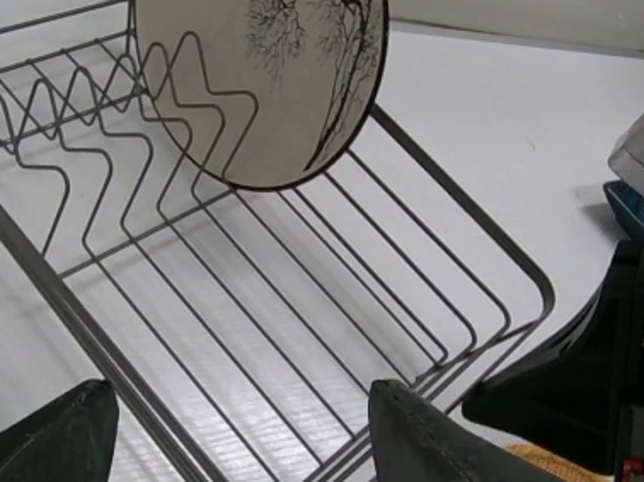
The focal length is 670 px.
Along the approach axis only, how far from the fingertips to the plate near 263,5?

~0.335 m

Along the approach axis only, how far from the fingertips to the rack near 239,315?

~0.206 m

